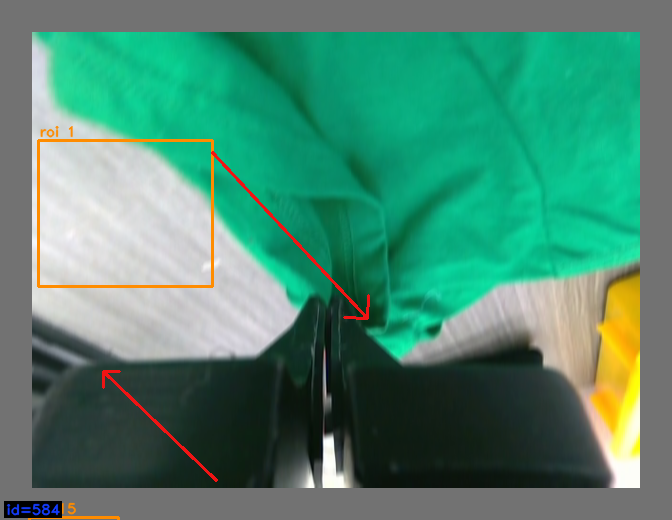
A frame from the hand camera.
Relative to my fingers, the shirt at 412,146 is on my right.
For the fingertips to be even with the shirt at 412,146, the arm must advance 4cm.
